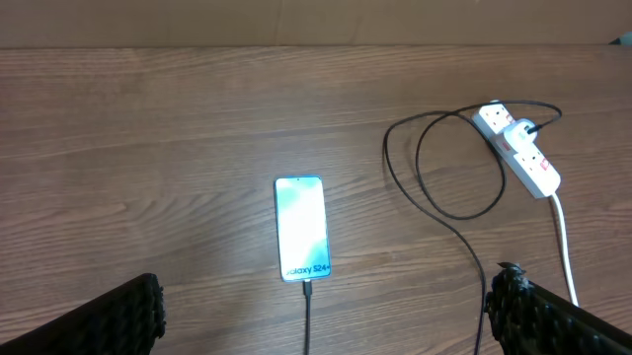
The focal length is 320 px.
- From where this photo was taken, how far away is point (454, 31) (inches)?
- 24.5 in.
- Tell me if point (388, 295) is farther away than point (134, 304).
- Yes.
- Estimate the distance from the camera to point (111, 259). (in inches)
- 17.1 in.
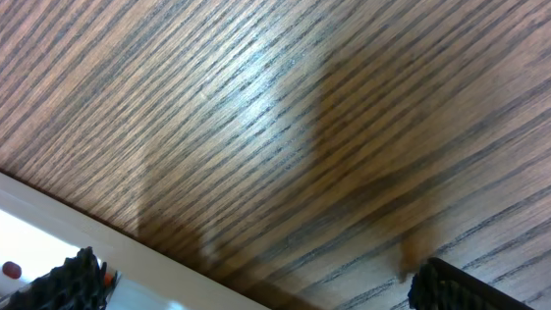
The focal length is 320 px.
- From where this photo was taken, how far away is point (123, 109) (inches)?
- 4.3 in.
- Estimate the distance from the camera to point (210, 241). (in inches)
- 4.4 in.
